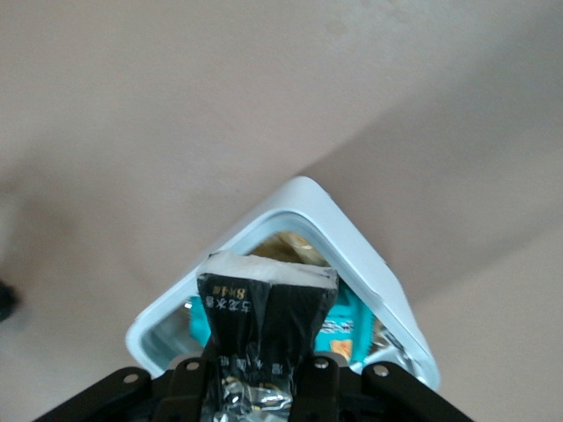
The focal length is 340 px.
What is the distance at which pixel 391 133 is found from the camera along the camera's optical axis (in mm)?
272

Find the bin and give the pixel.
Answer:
[303, 188]

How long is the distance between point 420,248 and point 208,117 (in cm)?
21.4

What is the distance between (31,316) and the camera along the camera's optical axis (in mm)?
376

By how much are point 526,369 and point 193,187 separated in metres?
0.358

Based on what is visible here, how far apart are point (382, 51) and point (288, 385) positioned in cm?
23.9

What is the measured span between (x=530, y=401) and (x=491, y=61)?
322 mm

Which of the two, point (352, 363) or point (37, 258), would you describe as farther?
point (37, 258)

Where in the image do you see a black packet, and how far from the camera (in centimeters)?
(265,338), 11.3 centimeters

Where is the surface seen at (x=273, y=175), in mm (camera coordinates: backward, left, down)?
(-294, 9, -32)

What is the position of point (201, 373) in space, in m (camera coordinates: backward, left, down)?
(-0.112, 0.027, 0.053)

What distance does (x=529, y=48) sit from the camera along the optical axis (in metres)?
0.242

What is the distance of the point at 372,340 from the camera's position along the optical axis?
8.68 inches

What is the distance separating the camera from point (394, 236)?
0.978 ft

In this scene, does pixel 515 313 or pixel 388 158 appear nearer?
pixel 388 158

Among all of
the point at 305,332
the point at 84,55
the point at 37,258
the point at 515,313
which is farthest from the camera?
the point at 37,258

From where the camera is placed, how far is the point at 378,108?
0.877 feet

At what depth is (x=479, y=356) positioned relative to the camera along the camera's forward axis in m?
0.325

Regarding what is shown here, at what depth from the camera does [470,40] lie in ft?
0.804
